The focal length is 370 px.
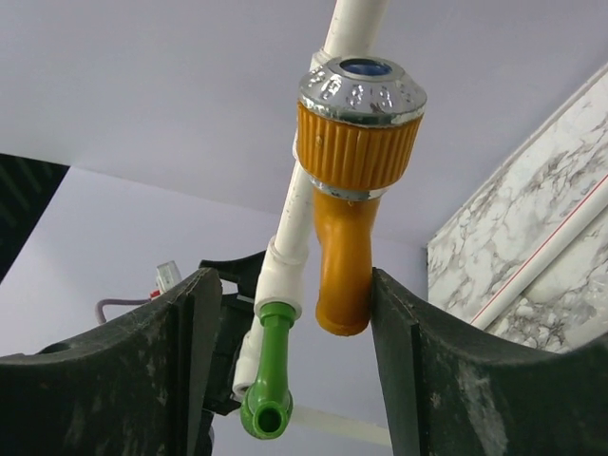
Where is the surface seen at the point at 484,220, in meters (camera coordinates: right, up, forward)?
(0.343, 0.019, 0.714)

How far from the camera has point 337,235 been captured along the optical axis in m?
0.129

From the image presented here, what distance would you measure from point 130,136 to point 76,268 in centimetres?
30.9

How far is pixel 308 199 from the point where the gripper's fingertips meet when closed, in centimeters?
10.9

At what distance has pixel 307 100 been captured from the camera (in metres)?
0.109

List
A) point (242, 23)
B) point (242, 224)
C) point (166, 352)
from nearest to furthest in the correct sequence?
1. point (166, 352)
2. point (242, 23)
3. point (242, 224)

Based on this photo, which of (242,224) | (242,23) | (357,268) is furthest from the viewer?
(242,224)

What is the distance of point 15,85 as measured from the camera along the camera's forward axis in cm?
71.7

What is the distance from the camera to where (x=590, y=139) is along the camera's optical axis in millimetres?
507

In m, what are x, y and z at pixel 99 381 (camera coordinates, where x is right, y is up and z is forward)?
(-0.036, -0.026, 0.064)

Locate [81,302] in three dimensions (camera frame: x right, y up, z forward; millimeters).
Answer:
(-469, -149, 766)

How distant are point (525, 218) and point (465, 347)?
2.039 feet

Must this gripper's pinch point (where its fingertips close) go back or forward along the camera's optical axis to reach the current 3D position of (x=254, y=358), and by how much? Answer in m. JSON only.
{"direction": "forward", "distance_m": 0.214}

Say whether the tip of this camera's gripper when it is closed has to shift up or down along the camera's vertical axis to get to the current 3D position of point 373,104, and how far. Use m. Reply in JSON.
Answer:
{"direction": "up", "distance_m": 0.055}

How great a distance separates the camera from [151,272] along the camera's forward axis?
2.709 ft

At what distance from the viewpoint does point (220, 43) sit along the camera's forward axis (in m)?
0.577

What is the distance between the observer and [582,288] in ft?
1.508

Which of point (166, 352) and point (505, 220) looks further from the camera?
point (505, 220)

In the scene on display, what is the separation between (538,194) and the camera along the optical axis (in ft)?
1.915

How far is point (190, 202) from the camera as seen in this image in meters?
0.933

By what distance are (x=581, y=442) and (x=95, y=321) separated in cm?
86.4

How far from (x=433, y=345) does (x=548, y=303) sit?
534 millimetres

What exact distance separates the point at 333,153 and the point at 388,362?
0.065 metres

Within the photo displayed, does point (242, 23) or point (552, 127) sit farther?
point (552, 127)

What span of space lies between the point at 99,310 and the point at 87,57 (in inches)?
18.75

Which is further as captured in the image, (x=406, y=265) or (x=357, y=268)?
(x=406, y=265)

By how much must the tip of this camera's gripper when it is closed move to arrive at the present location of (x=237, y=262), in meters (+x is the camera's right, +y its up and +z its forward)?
(-0.078, -0.019, 0.295)
